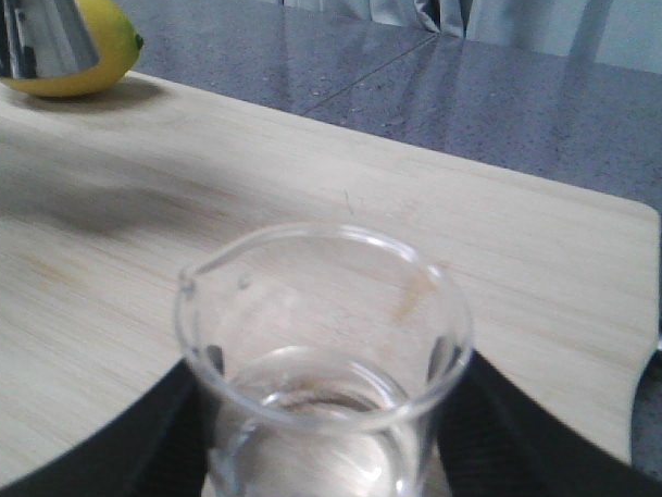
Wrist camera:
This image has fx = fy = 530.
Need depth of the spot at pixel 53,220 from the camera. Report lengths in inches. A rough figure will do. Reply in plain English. The spot at pixel 53,220 lies at roughly 8 in from the camera.
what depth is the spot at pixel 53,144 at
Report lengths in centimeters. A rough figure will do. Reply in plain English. The spot at pixel 53,144 sits 26 cm from the camera.
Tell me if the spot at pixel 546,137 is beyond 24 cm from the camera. yes
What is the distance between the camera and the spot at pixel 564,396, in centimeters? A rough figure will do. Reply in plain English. Measured from the camera, the spot at pixel 564,396 is 15 cm away.
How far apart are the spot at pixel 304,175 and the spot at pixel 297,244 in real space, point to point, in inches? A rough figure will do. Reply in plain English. The estimated distance from the spot at pixel 297,244 to the spot at pixel 304,175 is 4 in.
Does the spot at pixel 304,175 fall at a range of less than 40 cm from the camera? yes
